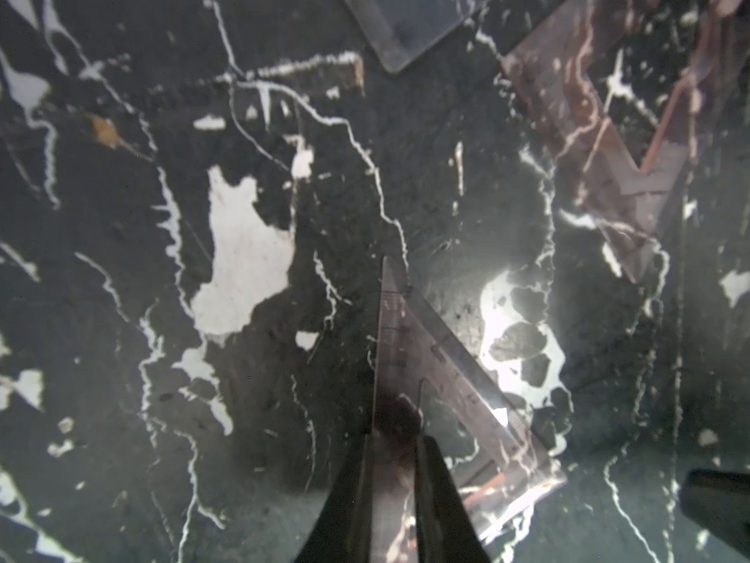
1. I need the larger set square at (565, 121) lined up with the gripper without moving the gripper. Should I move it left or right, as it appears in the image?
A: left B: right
A: left
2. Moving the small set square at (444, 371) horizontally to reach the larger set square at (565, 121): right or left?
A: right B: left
A: right
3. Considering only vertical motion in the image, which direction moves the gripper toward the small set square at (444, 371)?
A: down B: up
B: up
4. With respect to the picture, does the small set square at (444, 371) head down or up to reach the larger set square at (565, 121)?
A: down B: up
B: up
